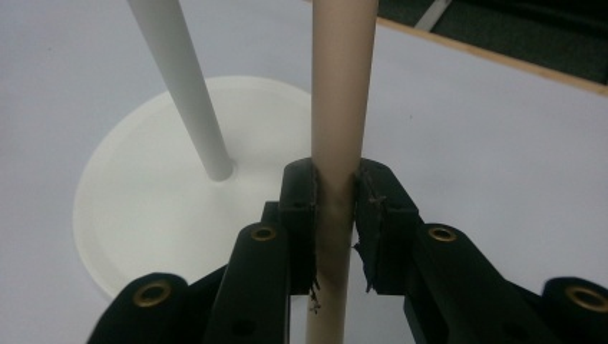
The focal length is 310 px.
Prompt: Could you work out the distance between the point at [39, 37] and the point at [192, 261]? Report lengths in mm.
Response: roughly 336 millimeters

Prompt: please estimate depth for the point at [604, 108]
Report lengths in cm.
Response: roughly 28.2 centimeters

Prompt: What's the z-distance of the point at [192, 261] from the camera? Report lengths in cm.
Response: roughly 20.2 centimeters

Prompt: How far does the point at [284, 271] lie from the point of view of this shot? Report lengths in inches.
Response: roughly 2.4 inches

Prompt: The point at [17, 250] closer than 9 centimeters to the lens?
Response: no

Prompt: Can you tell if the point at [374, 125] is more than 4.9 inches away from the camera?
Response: yes

